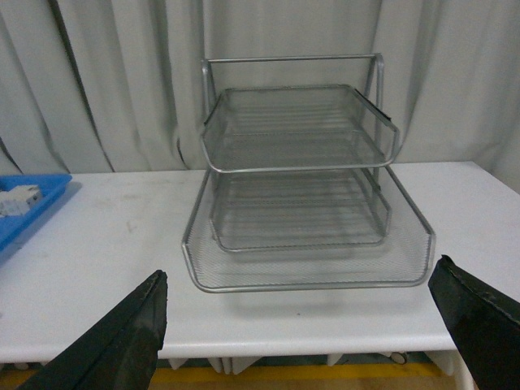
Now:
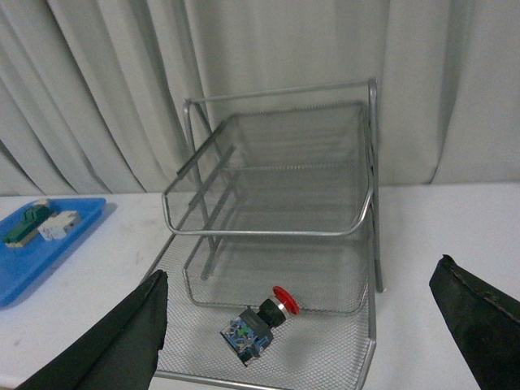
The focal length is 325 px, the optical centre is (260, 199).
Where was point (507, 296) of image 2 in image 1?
on the gripper
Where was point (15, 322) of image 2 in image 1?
out of view
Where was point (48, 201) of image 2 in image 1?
out of view
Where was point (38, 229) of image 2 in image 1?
out of view
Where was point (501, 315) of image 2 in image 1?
on the gripper
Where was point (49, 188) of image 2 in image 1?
out of view
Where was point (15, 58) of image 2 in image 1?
out of view
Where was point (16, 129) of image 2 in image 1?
out of view
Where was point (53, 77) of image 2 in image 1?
out of view
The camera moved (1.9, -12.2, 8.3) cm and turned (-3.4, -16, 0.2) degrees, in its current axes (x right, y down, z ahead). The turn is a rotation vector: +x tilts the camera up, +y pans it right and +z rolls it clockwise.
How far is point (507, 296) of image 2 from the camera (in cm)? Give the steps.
Match in image 1: it moves with the camera, so can't triangulate
Depth ≈ 7.8 cm
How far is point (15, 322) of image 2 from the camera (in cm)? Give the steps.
Match in image 1: out of view, so can't triangulate
Depth ≈ 54.2 cm
